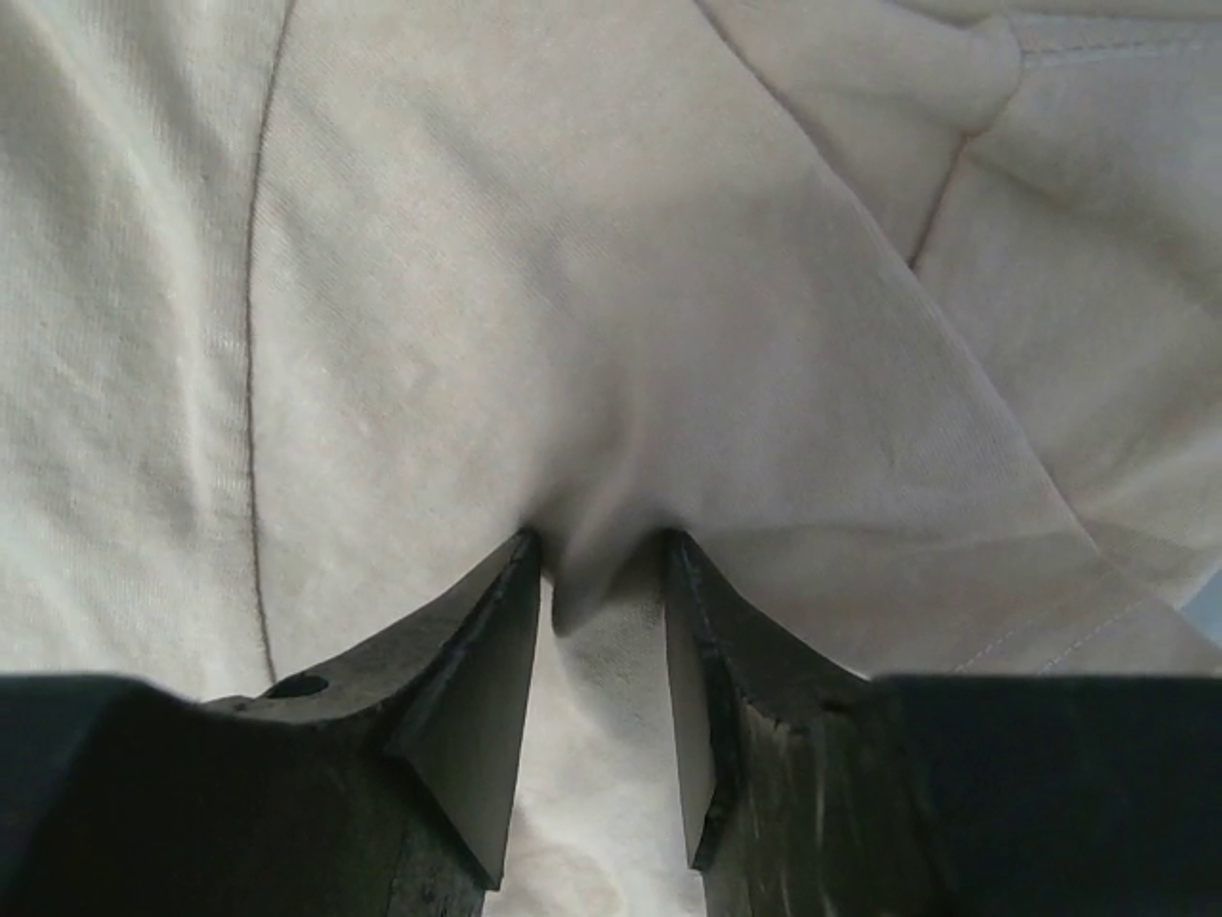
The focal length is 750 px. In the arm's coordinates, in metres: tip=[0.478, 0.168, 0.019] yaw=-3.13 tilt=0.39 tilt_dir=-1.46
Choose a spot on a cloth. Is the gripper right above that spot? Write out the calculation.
Cloth: pixel (837, 287)
Going straight down, the gripper lands at: (599, 547)
Gap right in the image ≈ 0.040 m
Gap up in the image ≈ 0.053 m
Image right, in the arm's axes = (cos(yaw), sin(yaw)) = (cos(-3.13), sin(-3.13)) = (-1.000, -0.012)
Image up, in the arm's axes = (-sin(yaw), cos(yaw)) = (0.012, -1.000)
Move = gap right · image right + gap up · image up = 0.040 · (-1.000, -0.012) + 0.053 · (0.012, -1.000) = (-0.039, -0.053) m
Goal = tip + move = (0.478, 0.168) + (-0.039, -0.053) = (0.439, 0.115) m
Length of the move = √((-0.039)² + (-0.053)²) = 0.066 m
Lined up (within 0.02 m)? 0.066 ≥ 0.02, so no
